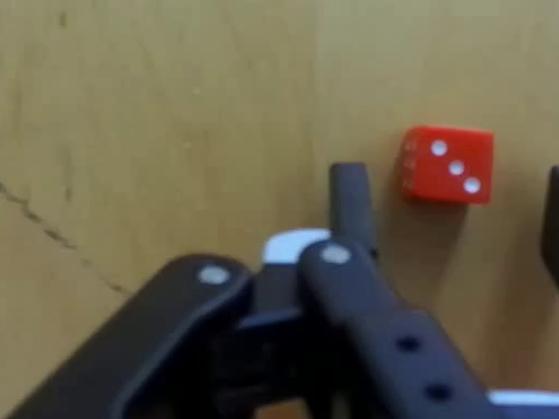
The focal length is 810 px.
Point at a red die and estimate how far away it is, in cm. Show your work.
Pixel: (449, 164)
Endpoints: (399, 161), (492, 169)
Span in the image = √((492 - 399)² + (169 - 161)²) = 93 px
Real span ≈ 1.9 cm
Distance from the camera = focal length × real span / span in the image = 810 × 1.9 / 93 = 16.5 cm
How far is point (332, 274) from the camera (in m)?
0.120
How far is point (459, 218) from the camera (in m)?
0.176
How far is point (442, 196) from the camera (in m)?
0.163
